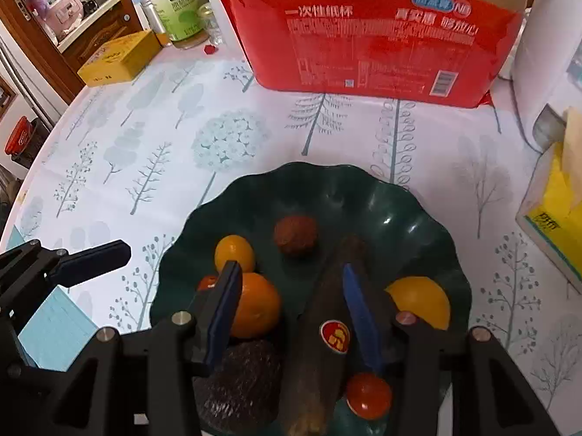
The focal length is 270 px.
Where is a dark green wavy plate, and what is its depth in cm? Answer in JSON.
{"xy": [400, 202], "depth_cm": 19.4}
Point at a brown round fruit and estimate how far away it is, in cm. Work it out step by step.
Pixel: (295, 236)
Endpoints: (273, 235), (317, 235)
Apparent size = 317 − 273 = 44 px
True size ≈ 3.2 cm
Distance = focal length × true size ÷ apparent size = 270 × 3.2 ÷ 44 = 19.6 cm
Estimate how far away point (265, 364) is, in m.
0.136
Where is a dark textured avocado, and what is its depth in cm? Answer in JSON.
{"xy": [243, 381], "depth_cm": 12.5}
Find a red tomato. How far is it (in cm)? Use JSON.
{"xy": [368, 395], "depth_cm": 13.1}
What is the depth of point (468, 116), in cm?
24.9
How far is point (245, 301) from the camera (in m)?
0.157
